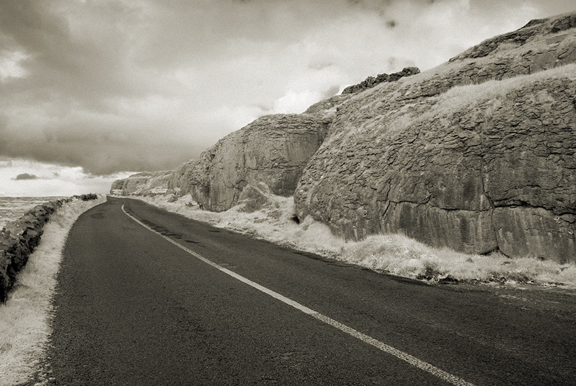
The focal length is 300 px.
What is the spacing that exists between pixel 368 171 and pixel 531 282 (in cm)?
802

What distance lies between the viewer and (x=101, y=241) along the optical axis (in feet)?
38.0

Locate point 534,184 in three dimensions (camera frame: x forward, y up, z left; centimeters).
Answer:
(897, 26, -747)

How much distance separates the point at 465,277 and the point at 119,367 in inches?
305

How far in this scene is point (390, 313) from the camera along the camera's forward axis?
16.7 ft

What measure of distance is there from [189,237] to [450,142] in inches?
457

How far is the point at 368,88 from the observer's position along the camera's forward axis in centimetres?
2678

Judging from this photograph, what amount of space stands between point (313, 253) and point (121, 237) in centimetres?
825

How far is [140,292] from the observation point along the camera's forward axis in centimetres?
594

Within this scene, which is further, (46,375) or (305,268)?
(305,268)

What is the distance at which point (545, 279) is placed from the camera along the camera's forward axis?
7.36m

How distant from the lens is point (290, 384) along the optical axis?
10.2ft

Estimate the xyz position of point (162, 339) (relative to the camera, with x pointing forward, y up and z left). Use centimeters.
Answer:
(406, -201, 172)

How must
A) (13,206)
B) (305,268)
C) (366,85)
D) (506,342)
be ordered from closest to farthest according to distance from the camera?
(506,342) < (305,268) < (366,85) < (13,206)

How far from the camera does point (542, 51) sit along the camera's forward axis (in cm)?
1409

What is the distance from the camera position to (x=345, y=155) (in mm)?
17109

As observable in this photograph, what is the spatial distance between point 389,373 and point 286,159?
21498 millimetres

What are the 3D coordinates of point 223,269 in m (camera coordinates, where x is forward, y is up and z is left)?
(7.89, -2.03, 1.73)

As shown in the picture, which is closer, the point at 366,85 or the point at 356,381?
the point at 356,381

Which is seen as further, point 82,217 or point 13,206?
point 13,206

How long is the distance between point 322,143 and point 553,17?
49.9ft

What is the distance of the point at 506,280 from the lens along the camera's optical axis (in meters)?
7.45

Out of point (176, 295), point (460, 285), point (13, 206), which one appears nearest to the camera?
point (176, 295)
